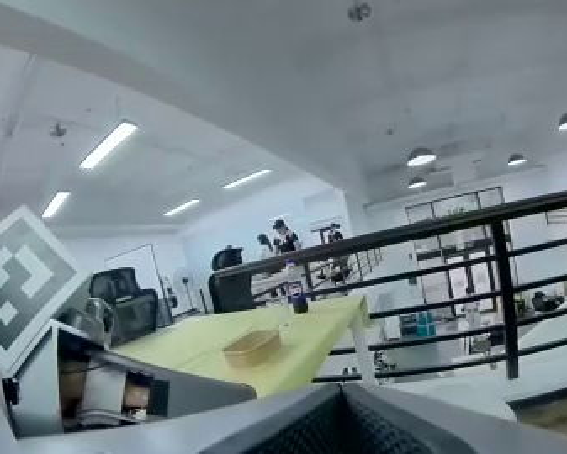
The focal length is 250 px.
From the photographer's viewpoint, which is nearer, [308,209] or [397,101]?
[397,101]

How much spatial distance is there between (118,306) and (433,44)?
453.9 cm

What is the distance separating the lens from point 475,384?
0.93 meters

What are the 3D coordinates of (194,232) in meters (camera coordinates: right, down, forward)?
(-2.524, 0.134, 7.239)

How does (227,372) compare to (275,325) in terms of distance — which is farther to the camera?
(275,325)

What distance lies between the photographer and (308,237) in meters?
6.23

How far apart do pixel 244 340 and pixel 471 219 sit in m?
1.07

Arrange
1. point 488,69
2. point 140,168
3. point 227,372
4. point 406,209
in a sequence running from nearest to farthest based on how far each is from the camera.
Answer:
point 227,372
point 488,69
point 140,168
point 406,209

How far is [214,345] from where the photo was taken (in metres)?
0.89

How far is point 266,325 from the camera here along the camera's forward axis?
955mm

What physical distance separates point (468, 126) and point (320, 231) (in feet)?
14.09

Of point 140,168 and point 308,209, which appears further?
point 308,209

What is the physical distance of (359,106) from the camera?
13.835 ft

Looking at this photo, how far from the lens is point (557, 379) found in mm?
646

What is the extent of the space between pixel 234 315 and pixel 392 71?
404.5 cm

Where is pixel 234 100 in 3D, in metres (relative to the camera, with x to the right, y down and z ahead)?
(-0.456, -1.126, 2.222)

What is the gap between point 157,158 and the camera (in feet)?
15.22

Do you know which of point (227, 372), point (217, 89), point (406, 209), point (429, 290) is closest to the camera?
point (227, 372)

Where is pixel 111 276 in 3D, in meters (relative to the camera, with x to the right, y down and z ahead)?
(-1.052, 0.269, 1.441)

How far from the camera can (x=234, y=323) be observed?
1.15 metres

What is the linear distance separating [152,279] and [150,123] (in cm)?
248.4

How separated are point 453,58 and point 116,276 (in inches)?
190.82

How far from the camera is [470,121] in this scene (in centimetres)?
451.9
